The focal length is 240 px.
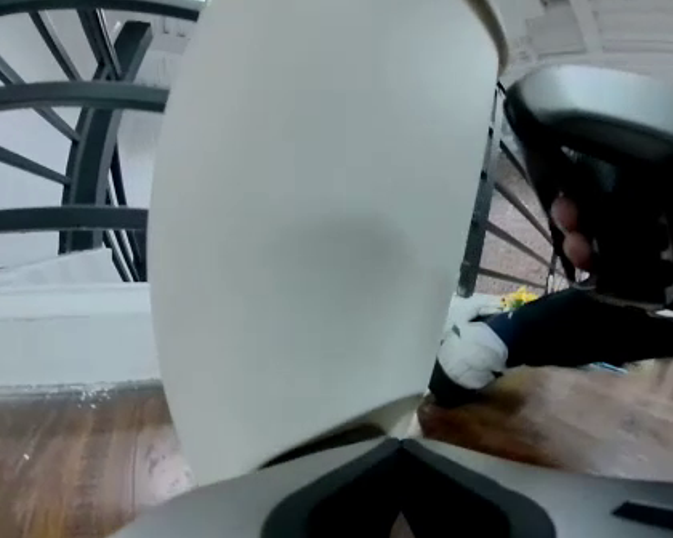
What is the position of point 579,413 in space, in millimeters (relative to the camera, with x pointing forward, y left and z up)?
(253, -448, -261)

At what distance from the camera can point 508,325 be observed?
0.906ft

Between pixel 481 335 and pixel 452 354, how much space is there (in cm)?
5.0

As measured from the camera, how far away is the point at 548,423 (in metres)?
0.246

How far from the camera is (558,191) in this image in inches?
3.38

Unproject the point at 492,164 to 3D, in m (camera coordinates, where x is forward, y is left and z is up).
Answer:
(0.863, -0.620, 0.472)

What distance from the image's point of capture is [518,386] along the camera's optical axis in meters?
0.373

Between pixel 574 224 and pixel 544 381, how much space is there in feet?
1.809

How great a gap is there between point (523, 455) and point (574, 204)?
0.330 meters

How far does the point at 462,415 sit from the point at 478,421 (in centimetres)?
2.7

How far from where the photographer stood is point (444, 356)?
0.305 m

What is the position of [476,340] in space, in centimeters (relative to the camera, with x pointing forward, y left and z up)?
(27.8, -18.7, -9.3)

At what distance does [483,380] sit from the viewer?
280 millimetres

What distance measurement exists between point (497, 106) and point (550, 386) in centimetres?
114.6

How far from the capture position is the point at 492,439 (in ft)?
0.766

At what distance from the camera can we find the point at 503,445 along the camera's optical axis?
21.7 centimetres

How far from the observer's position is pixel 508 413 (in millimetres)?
285
